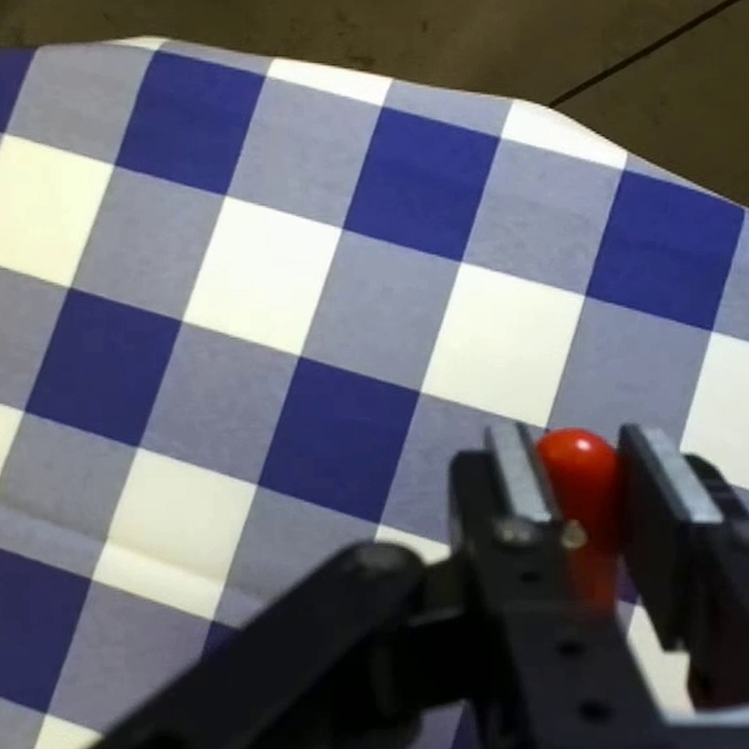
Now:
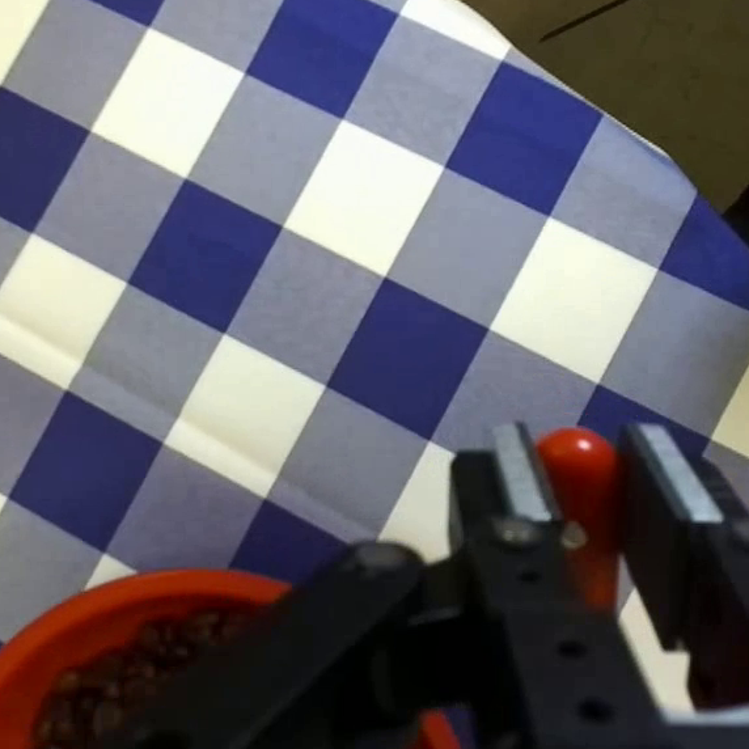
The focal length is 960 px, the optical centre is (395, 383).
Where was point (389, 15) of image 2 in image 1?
[489, 140]
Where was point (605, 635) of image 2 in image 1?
on the gripper
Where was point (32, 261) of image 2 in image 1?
[142, 478]
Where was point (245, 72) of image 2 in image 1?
[342, 228]
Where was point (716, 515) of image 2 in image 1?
on the gripper
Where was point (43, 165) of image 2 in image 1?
[136, 368]
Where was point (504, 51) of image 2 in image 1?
[623, 159]
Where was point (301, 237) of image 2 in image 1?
[444, 400]
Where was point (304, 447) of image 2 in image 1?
hidden
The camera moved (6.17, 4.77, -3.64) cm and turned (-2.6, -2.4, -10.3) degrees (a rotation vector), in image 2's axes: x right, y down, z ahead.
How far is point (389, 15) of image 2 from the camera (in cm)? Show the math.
Match in image 1: (489, 140)
Lens distortion: small
Corrected for the turn = (489, 140) rotated by (2.6, 2.4, 10.3) degrees = (578, 117)
Parallax in x = 578 - 389 = 189 px
Pixels from centre = 578 - 395 = 183 px
Depth = (focal length * move right - pixels from centre * move ahead) / parallax = (960 * 6.17 - 183 * (-3.64)) / 189 = (5923.2 - (-666.12)) / 189 = 6589.32 / 189 = 34.9 cm
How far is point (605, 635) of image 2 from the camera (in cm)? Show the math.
Match in image 1: it moves with the camera, so can't triangulate
Depth by eye: about 9.9 cm
